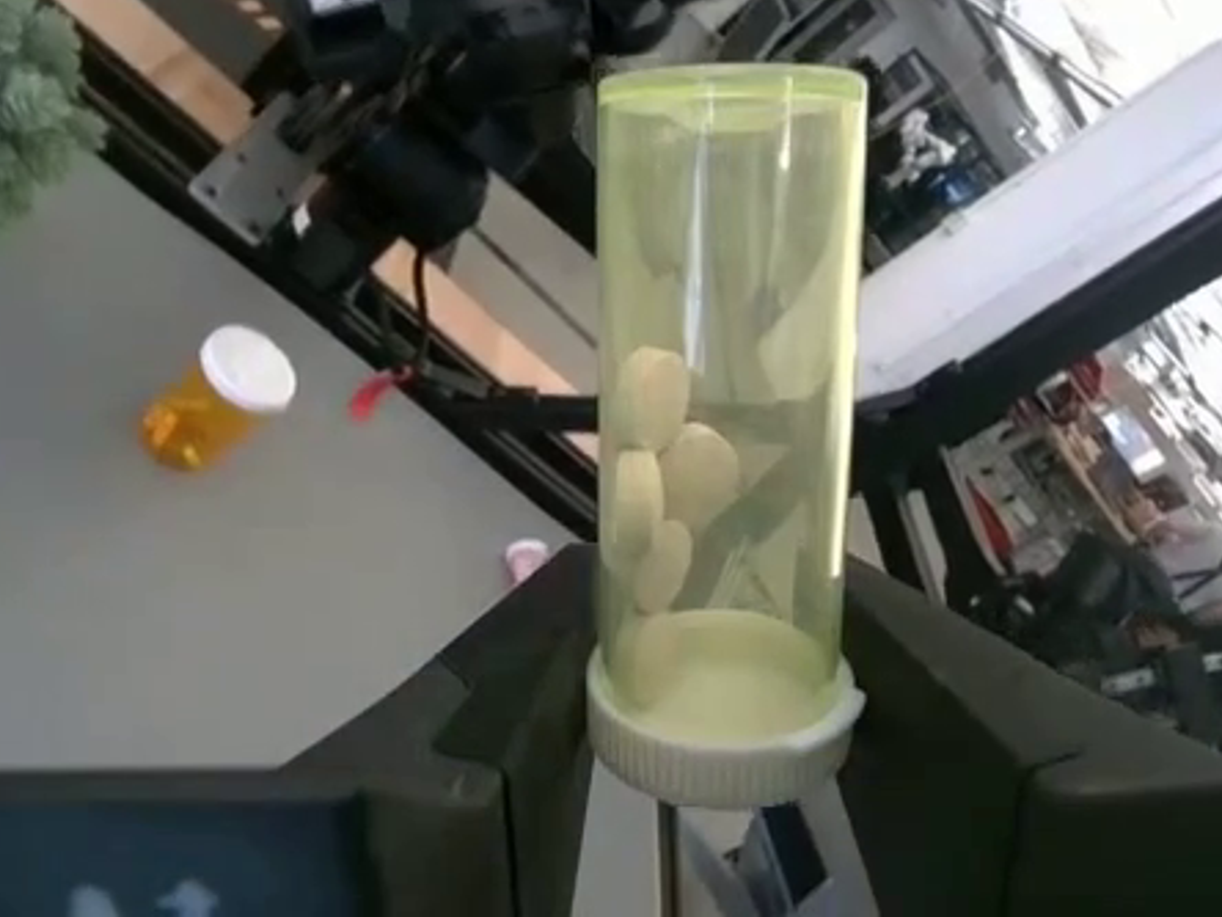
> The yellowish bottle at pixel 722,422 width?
My estimate is 0.023 m.
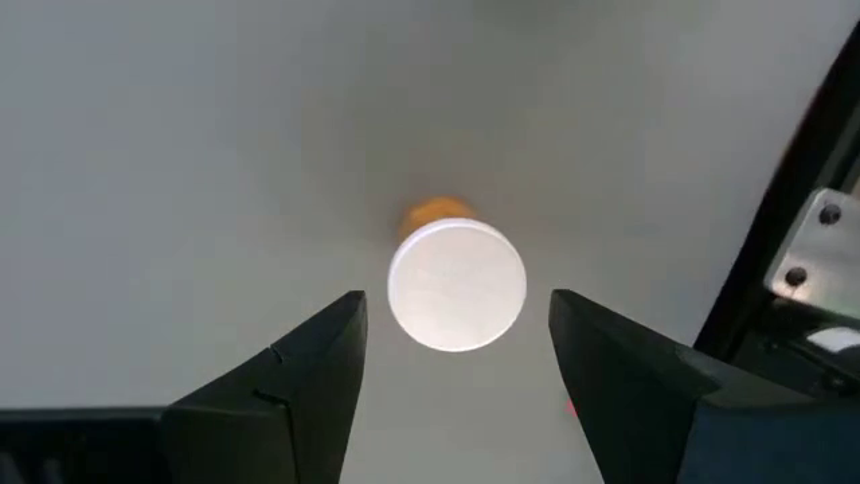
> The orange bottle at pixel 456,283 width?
My estimate is 0.046 m.
